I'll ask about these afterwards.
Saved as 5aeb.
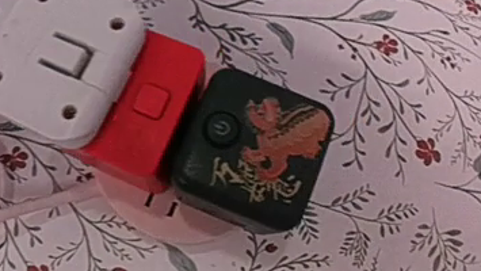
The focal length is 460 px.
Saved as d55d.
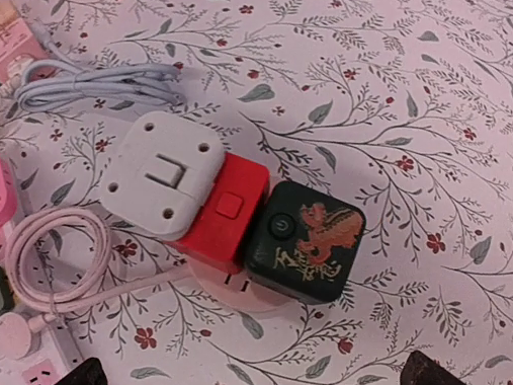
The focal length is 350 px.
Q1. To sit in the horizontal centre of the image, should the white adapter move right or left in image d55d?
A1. right

